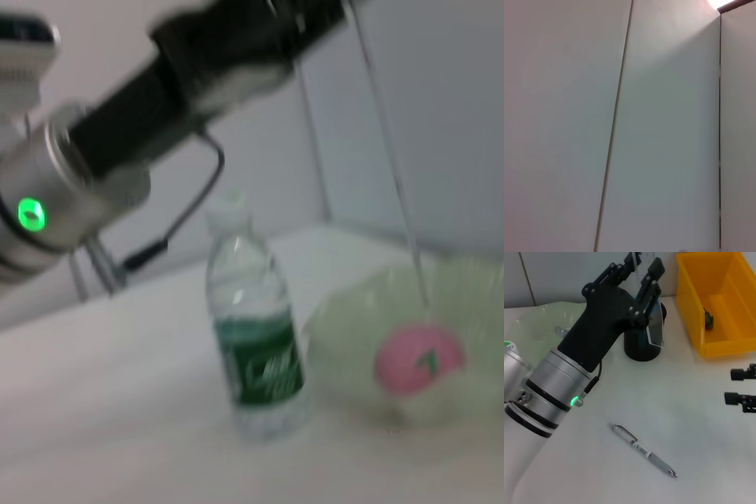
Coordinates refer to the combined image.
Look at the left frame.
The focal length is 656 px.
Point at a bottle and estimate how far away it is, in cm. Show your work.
Location: (251, 347)
Edge pixels: (224, 197), (279, 433)
Size in the image = √((279 - 224)² + (433 - 197)²) = 242 px
Real size ≈ 17.9 cm
Depth = focal length · real size / size in the image = 656 · 17.9 / 242 = 48.5 cm
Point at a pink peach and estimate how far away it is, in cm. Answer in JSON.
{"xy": [419, 363], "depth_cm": 46.6}
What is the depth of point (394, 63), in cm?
75.4
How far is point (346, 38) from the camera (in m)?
0.817
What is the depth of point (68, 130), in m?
0.342
